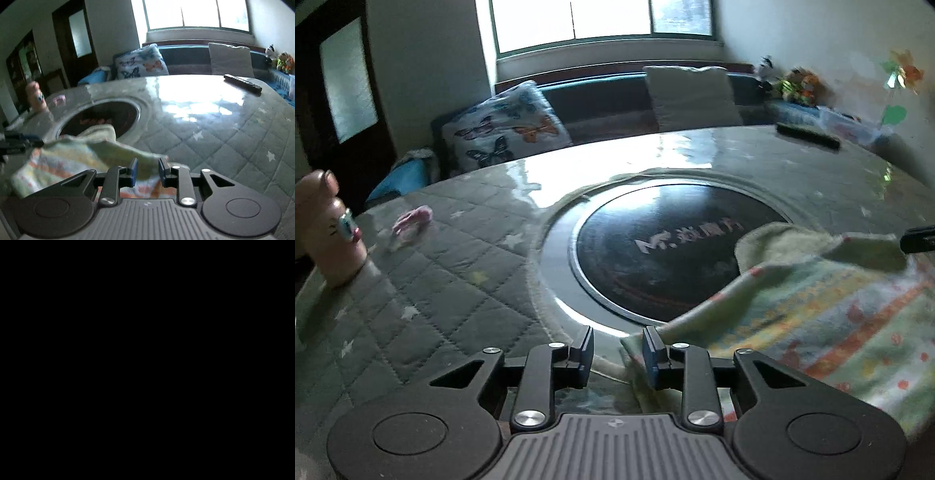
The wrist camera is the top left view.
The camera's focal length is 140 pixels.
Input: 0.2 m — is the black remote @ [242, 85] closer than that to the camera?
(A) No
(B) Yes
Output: A
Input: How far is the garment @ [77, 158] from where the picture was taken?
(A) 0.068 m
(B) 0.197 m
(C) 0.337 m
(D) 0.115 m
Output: B
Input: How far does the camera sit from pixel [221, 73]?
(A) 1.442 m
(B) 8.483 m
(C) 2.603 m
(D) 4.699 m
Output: A
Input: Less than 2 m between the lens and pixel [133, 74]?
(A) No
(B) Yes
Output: B
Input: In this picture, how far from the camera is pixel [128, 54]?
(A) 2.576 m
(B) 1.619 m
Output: B
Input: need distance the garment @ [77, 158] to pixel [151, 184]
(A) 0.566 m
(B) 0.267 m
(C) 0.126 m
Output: C
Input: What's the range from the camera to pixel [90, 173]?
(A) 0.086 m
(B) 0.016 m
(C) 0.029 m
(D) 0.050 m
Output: A
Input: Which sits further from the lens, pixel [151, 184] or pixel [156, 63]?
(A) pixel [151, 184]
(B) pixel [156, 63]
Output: B
